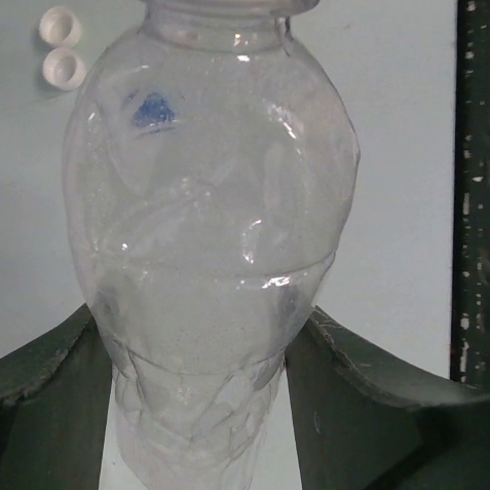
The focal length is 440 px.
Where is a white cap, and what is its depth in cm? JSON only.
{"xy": [65, 69], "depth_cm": 35.7}
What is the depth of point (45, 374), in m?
0.08
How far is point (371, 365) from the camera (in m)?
0.09
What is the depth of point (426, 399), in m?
0.06
